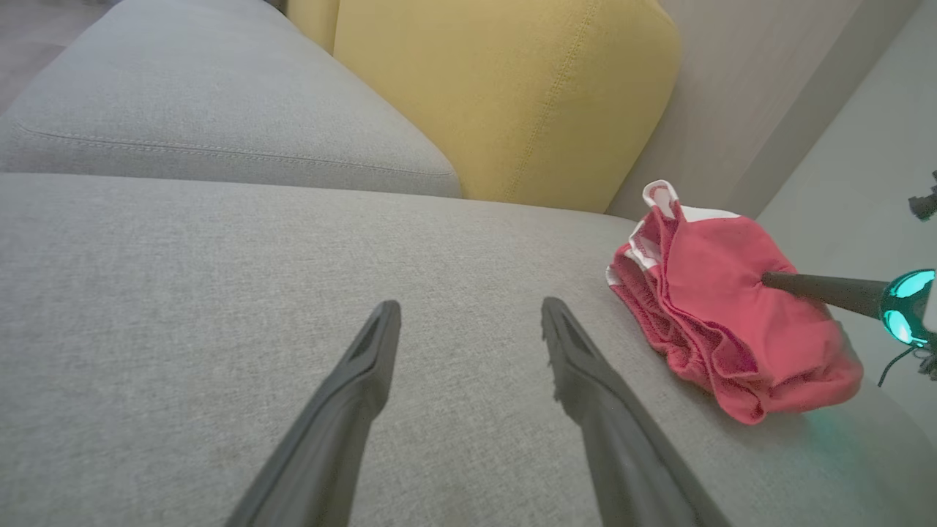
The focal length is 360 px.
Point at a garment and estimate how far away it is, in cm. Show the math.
Pixel: (747, 339)
Opposite edges: (648, 214), (807, 410)
Size in pixels = sqrt((807 - 648)**2 + (410 - 214)**2) = 252 px
True size ~ 15.6 cm
Depth = focal length * true size / size in pixels = 360 * 15.6 / 252 = 22.3 cm
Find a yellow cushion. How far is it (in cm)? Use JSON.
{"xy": [528, 81], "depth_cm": 53.5}
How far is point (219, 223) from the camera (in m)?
0.21
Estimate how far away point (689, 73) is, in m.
0.64
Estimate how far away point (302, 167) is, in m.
0.44
